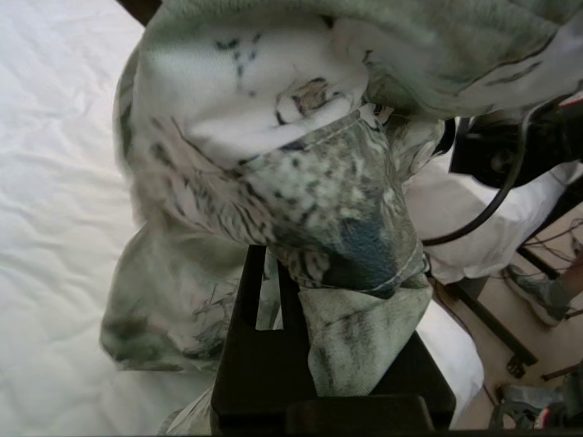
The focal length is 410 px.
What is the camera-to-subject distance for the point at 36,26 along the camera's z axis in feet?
2.433

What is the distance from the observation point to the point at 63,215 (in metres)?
0.526

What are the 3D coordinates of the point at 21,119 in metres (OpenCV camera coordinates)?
(-0.412, -0.152, 0.598)

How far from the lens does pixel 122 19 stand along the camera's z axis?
0.854m

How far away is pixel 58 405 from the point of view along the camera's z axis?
39.4 centimetres

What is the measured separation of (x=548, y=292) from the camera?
1.727m

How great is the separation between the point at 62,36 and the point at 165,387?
0.681 metres

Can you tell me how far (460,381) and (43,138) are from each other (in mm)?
717

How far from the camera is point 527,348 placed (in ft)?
5.241

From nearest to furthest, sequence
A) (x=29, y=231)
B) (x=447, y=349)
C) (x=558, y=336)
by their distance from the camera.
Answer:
(x=29, y=231) < (x=447, y=349) < (x=558, y=336)

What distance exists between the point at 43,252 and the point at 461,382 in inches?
23.77

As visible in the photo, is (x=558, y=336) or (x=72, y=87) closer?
(x=72, y=87)

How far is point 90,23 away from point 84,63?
143 mm

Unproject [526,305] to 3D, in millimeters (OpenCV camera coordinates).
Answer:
(972, 364, 1753)

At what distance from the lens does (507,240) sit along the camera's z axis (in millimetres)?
1126

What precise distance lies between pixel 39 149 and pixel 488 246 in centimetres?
107.4

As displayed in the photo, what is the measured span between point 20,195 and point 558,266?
6.899 ft

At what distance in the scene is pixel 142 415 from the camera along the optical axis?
1.369 ft

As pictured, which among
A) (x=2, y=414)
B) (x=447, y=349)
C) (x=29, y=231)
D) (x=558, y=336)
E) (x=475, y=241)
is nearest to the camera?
(x=2, y=414)

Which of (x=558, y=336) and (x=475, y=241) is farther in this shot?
(x=558, y=336)

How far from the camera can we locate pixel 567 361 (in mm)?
1616

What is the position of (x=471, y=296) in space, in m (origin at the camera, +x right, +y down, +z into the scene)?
(0.673, 0.293, 1.573)
